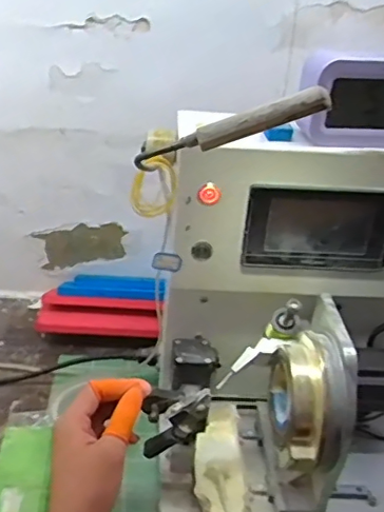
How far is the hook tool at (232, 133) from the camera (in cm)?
42.2
